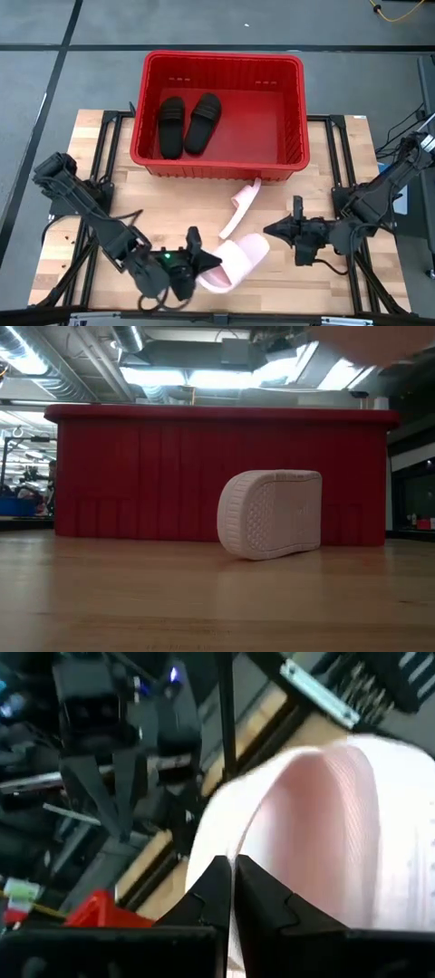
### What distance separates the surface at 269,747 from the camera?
Maybe 0.60 metres.

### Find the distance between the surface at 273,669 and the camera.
Roughly 0.48 metres from the viewpoint.

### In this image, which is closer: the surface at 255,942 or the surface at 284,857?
the surface at 255,942

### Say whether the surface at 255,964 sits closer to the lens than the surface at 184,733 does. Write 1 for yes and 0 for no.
1

